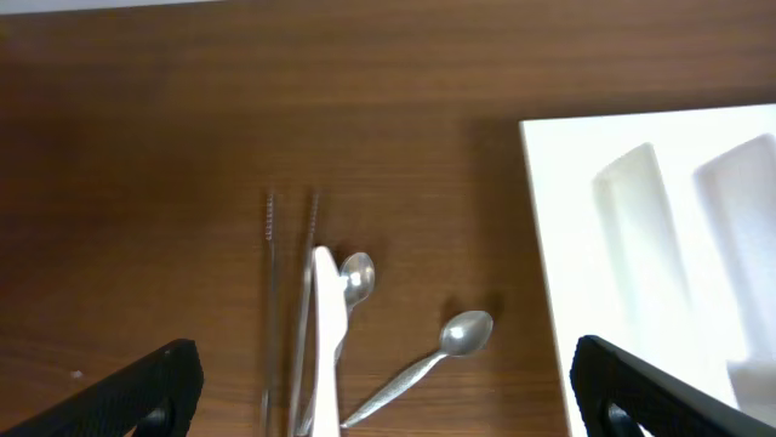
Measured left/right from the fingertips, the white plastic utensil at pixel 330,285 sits 4.6cm to the left.
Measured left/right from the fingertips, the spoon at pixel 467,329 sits 5.8cm to the right.
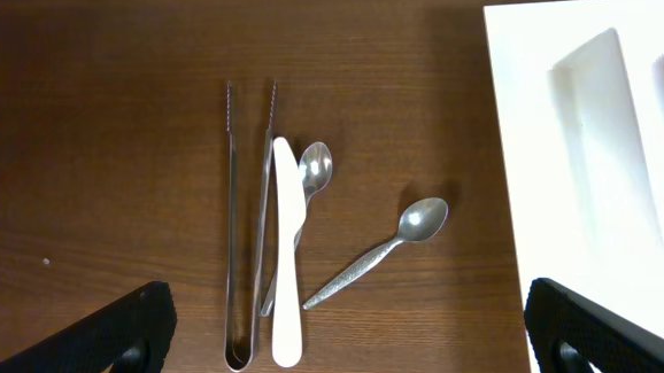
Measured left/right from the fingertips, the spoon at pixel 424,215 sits 5.4cm to the right.
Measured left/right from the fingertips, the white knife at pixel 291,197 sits 4.9cm to the left.
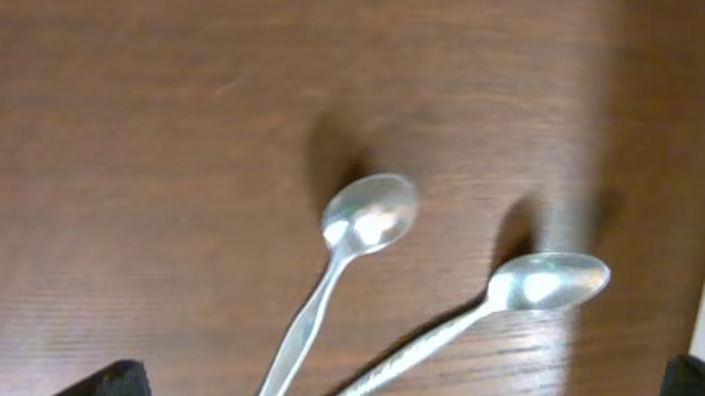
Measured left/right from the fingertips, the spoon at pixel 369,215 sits 1.2cm to the left.
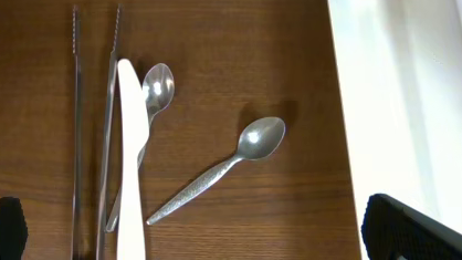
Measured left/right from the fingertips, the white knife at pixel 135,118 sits 5.1cm to the left.
